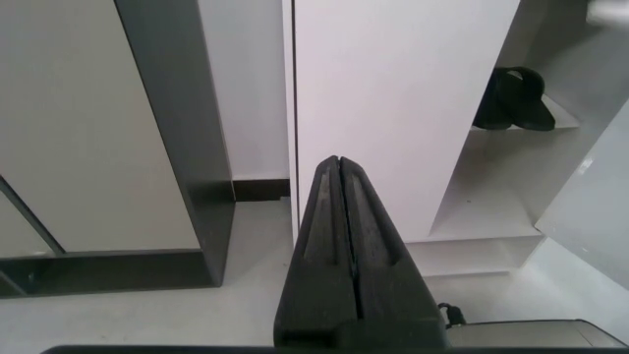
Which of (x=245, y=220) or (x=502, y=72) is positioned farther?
(x=245, y=220)

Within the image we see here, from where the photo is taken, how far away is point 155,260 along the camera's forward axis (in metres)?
0.75

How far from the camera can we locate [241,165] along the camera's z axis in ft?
3.14

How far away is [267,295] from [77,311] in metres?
0.45

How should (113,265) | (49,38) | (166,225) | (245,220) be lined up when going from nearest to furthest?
(49,38) → (166,225) → (113,265) → (245,220)

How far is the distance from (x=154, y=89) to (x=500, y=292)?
890mm

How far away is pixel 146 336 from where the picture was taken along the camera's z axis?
28.70 inches

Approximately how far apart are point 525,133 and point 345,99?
1.831ft

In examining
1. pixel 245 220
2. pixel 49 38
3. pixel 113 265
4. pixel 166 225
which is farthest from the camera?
pixel 245 220

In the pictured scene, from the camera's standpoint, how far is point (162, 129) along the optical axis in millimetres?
490

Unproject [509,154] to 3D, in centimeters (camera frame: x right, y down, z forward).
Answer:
(51.5, -6.9, 84.6)

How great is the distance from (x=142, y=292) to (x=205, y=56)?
0.59 metres

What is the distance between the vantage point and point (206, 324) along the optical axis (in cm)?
75.0

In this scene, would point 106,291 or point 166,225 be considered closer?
point 166,225

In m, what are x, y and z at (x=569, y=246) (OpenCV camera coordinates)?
(0.549, 0.139, 0.688)

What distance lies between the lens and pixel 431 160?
57.2 centimetres

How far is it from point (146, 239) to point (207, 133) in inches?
10.06

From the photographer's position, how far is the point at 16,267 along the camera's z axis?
29.15 inches

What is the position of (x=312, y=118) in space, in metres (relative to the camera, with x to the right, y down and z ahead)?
(-0.001, -0.095, 0.494)

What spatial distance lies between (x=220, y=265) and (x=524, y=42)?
907mm

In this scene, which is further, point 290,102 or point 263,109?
point 263,109

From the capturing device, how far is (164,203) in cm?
59.5

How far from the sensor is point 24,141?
492 millimetres
